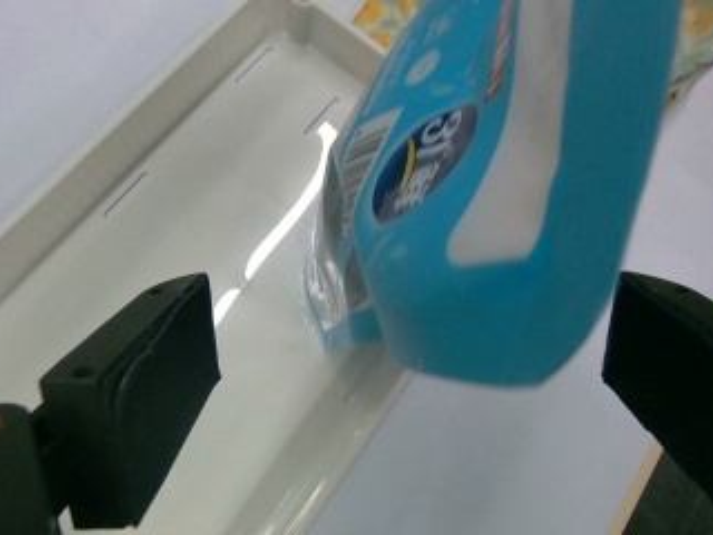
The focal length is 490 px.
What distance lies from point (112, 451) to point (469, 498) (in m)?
0.26

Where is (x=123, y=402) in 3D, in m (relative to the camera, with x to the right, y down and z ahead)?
(-0.031, 0.018, 0.066)

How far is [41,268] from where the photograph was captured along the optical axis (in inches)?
10.74

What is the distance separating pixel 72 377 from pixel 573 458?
30.9 centimetres

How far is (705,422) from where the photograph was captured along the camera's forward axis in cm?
7.2

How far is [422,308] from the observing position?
0.280 feet

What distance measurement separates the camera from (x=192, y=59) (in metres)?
0.28

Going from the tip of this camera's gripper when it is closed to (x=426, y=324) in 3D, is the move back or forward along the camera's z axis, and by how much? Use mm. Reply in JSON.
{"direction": "back", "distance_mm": 27}

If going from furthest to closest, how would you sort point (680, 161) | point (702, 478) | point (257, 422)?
point (680, 161) → point (257, 422) → point (702, 478)

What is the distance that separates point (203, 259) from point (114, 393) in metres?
0.23

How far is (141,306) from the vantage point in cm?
8.3

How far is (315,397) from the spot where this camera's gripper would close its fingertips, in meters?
0.18

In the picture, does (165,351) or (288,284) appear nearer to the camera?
(165,351)

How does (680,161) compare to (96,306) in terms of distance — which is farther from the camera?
(680,161)

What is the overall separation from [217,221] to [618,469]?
0.966 ft

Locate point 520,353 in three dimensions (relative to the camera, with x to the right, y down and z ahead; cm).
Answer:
(2.7, 1.4, 8.0)

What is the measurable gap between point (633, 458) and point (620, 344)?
27.1 centimetres

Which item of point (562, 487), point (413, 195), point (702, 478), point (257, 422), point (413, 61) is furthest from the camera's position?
point (562, 487)

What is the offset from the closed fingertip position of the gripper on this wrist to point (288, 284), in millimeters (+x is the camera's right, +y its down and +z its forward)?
(-52, 2, 178)

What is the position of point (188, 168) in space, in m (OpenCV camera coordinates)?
(-0.103, -0.061, 0.297)

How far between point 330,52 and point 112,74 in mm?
138

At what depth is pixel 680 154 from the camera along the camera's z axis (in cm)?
35.7

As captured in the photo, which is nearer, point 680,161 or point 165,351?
point 165,351

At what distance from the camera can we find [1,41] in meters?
0.30

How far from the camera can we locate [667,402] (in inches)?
3.16

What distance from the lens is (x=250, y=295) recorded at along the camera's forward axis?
0.29 meters

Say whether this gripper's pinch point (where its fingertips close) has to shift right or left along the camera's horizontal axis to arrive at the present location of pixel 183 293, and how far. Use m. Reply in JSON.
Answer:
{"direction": "left", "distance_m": 0.042}
